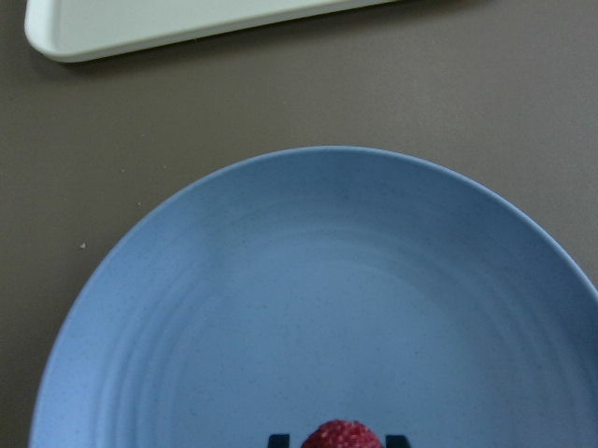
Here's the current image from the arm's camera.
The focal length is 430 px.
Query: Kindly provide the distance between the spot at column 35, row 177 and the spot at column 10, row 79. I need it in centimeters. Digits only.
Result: 7.7
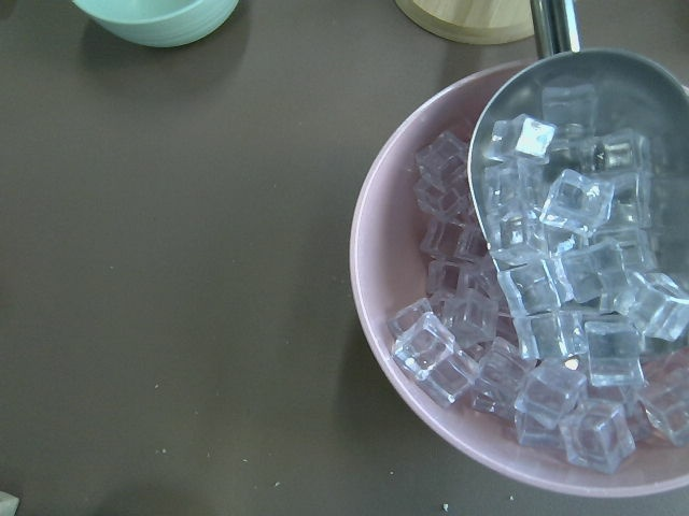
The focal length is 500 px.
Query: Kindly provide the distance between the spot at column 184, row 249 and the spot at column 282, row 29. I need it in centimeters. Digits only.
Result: 18.7
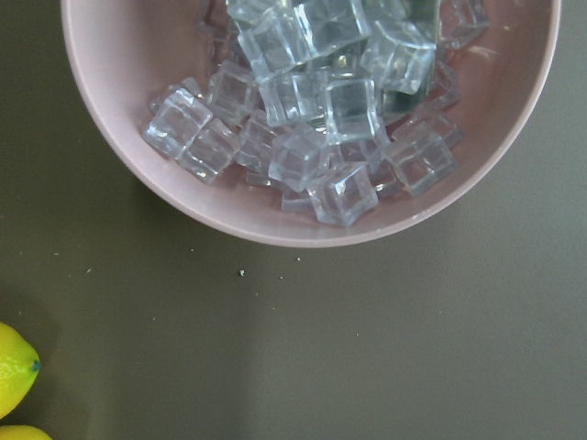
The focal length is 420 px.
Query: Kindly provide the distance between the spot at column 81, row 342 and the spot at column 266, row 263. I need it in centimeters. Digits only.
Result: 13.3
